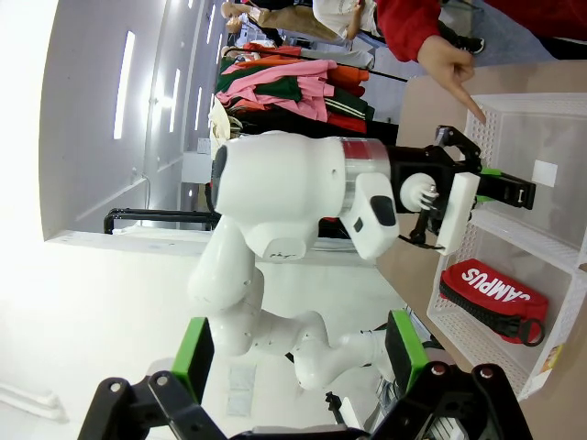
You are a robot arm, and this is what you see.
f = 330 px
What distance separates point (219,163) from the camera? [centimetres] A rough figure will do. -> Its depth is about 31 centimetres.
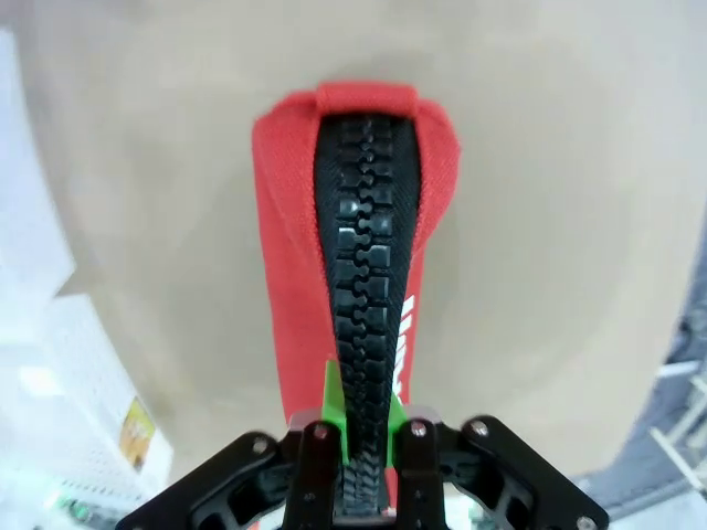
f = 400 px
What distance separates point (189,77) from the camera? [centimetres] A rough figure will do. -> Its depth is about 19 centimetres.
